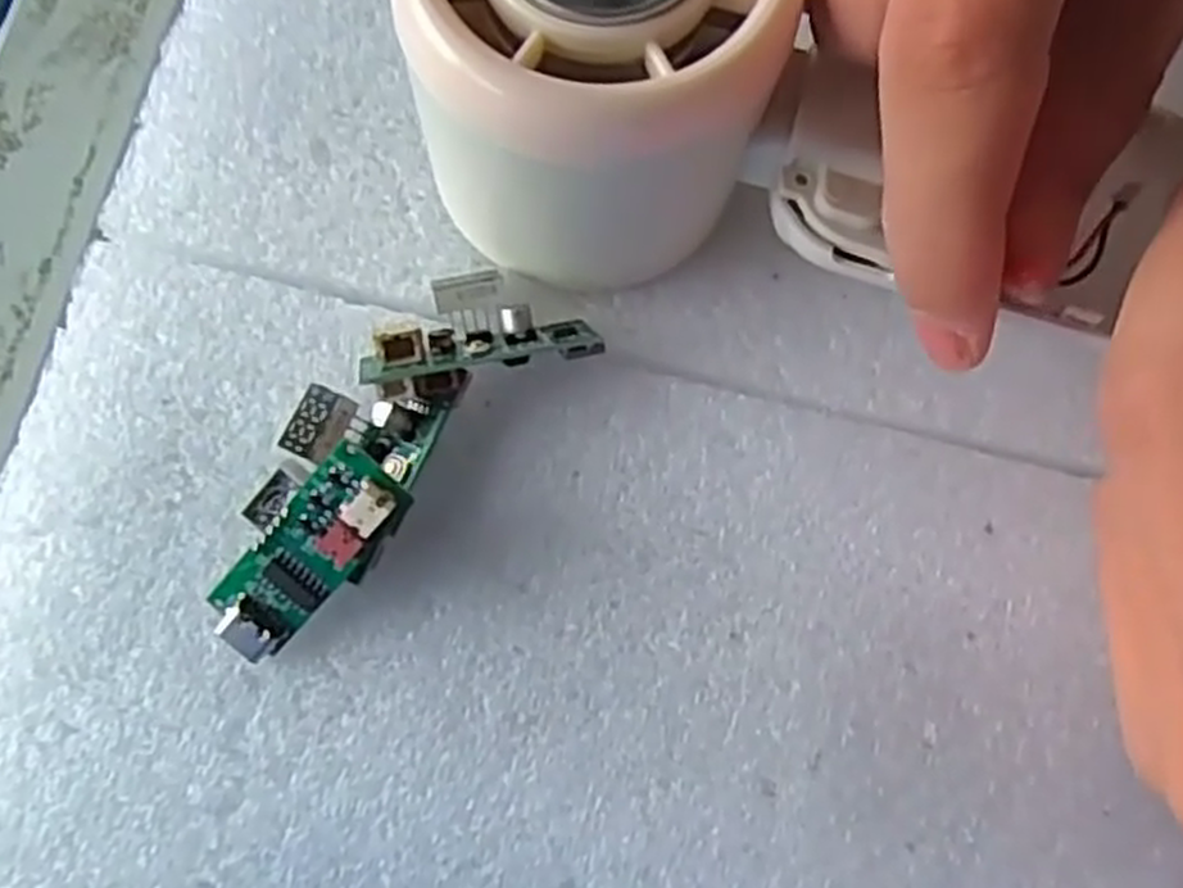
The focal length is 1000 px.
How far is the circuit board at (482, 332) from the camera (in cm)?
16.6
